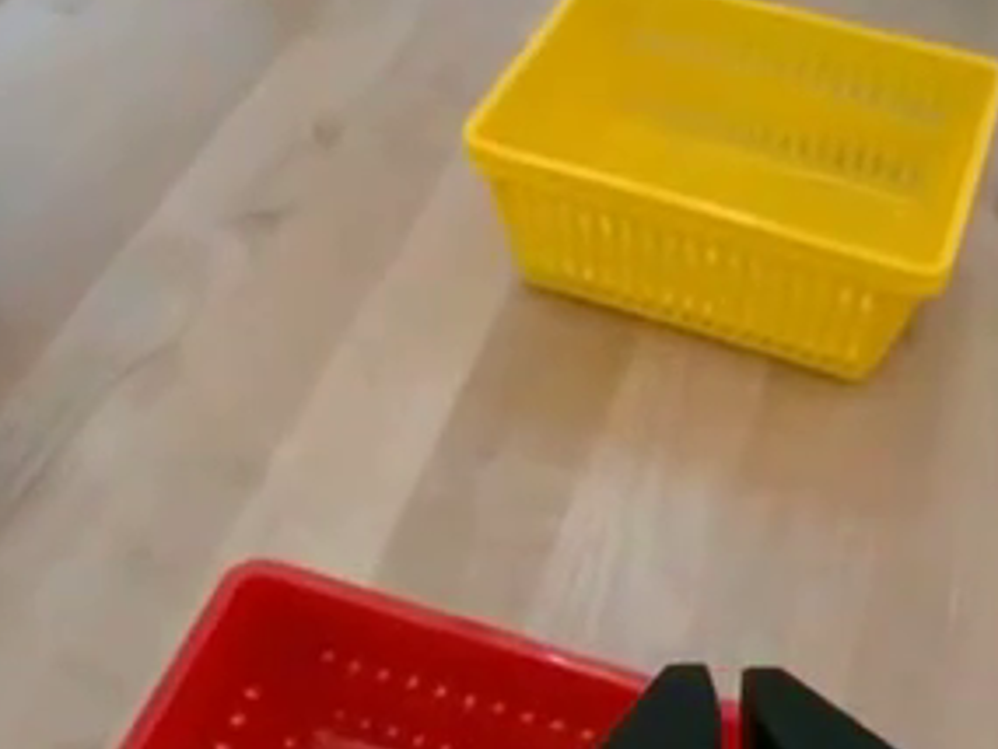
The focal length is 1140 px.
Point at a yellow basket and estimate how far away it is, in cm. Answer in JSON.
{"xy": [730, 145], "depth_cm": 42.5}
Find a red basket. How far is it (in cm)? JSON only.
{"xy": [365, 733], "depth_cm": 28.2}
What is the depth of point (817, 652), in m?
0.321
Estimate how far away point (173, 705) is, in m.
0.238
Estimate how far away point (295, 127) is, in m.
0.446
